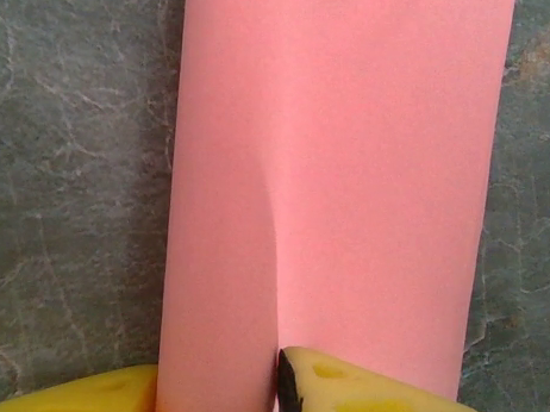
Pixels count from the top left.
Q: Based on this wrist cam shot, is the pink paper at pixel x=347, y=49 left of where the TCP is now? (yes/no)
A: No
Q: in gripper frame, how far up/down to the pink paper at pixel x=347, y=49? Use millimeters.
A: Up: 57 millimeters
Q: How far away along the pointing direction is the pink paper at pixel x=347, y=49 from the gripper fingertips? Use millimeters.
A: Approximately 37 millimeters
